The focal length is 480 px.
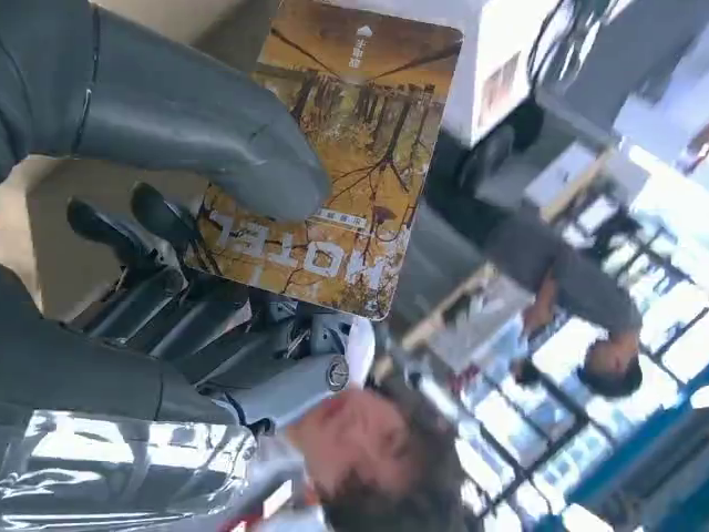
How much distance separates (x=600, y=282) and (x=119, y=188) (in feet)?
6.638

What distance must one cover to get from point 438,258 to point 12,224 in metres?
2.526

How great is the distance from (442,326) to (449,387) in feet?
1.356

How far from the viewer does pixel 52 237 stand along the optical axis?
1.418ft

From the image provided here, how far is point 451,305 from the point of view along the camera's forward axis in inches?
114.01

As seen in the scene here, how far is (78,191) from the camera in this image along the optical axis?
467 millimetres

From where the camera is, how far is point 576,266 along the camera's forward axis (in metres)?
2.065

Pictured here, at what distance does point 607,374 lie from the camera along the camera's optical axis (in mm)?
2031

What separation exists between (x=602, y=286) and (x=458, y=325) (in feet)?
3.280

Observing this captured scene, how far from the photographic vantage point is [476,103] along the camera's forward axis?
0.525 m

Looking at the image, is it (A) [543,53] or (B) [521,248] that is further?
(B) [521,248]

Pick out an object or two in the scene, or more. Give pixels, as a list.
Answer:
- card (341, 144)

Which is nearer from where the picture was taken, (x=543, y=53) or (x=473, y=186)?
(x=543, y=53)

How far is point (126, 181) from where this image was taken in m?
0.447

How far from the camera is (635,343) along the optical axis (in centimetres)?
200.4

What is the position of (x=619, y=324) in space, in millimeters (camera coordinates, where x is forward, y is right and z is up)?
(2000, 1055, -233)

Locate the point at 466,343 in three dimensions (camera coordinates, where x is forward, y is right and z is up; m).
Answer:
(2.946, 0.667, -0.464)
